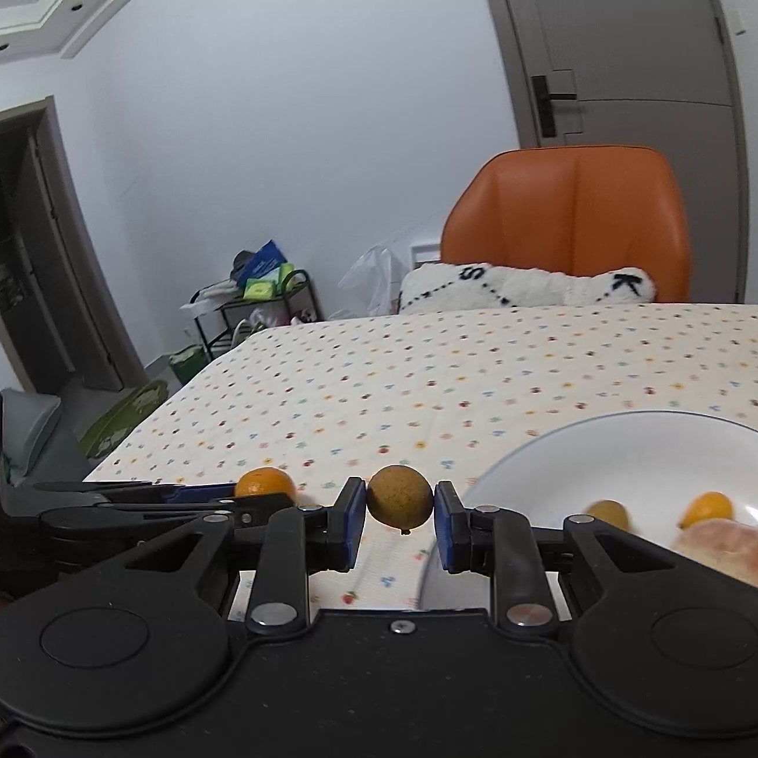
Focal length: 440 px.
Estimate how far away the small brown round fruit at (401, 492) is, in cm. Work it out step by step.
Actual span ≈ 1.9 cm
Edge pixels: (386, 524), (414, 469)
Span in the image = sqrt((414 - 386)^2 + (524 - 469)^2) = 62 px
Distance = focal length * actual span / span in the image = 440 * 1.9 / 62 = 13.5 cm
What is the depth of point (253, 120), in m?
1.594
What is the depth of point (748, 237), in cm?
119.7
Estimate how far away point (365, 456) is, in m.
0.302
